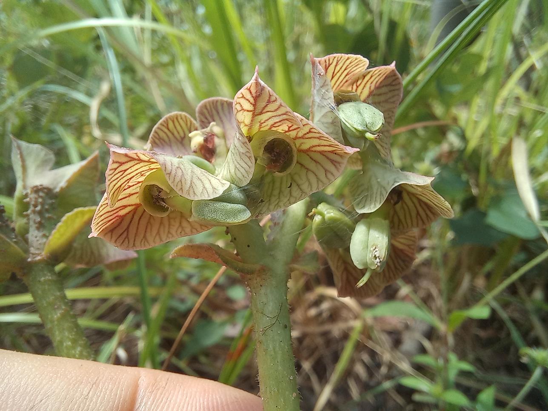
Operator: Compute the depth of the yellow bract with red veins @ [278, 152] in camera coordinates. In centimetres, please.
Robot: 9.4 cm from the camera.
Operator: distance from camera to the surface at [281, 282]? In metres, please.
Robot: 0.103 m or so.
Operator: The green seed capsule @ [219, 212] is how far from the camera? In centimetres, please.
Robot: The depth is 8.7 cm.
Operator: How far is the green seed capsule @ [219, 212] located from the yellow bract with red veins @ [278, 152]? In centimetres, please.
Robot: About 1.6 cm.
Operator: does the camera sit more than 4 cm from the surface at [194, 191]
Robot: Yes
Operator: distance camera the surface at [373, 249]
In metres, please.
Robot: Roughly 0.094 m from the viewpoint.
